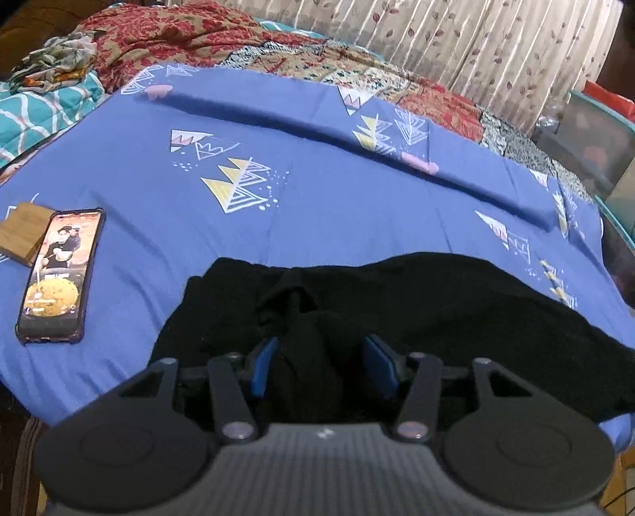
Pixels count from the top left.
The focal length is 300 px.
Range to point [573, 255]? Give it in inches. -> 21.5
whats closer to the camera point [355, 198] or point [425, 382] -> point [425, 382]
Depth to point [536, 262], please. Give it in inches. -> 18.0
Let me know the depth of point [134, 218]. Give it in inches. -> 10.3
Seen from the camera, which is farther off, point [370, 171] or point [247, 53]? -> point [247, 53]
